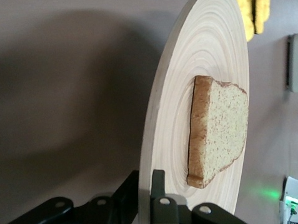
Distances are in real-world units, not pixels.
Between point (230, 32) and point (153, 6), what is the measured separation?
10.7cm

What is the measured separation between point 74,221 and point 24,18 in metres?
0.16

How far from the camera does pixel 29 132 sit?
199 millimetres

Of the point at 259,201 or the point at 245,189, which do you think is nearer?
the point at 245,189

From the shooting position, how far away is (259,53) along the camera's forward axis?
2.206ft

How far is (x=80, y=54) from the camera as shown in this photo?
22.9 centimetres

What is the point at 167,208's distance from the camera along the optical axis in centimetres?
11.4

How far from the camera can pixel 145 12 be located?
0.962 ft

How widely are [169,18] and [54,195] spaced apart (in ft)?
0.85

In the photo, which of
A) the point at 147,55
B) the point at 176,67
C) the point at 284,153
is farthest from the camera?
the point at 284,153

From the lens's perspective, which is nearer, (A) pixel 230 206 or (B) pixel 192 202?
(B) pixel 192 202

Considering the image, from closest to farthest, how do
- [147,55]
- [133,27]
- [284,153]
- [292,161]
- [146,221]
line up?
[146,221], [133,27], [147,55], [284,153], [292,161]

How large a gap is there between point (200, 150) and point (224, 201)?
0.399ft

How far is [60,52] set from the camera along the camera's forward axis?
0.21m

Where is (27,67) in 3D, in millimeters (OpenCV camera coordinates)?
(-96, -36, 194)

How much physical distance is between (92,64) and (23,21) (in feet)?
0.23

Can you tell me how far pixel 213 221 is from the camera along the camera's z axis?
0.336 ft

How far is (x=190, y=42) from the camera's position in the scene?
0.637 feet

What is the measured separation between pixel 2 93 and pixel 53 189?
93mm

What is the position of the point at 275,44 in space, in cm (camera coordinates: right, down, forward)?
(44.0, -23.4, 81.1)

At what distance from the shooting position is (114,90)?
265 millimetres

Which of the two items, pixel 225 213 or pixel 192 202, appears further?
pixel 192 202

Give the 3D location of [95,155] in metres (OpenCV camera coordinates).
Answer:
(-0.054, 0.044, 0.252)
